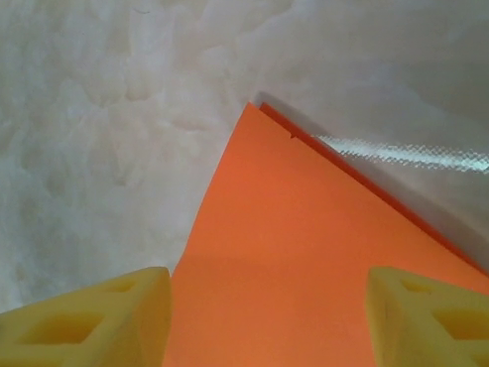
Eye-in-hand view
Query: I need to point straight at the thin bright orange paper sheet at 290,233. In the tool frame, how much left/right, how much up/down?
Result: 8 mm to the right; 22 mm down
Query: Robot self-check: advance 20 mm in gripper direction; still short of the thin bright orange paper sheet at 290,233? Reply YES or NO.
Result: YES
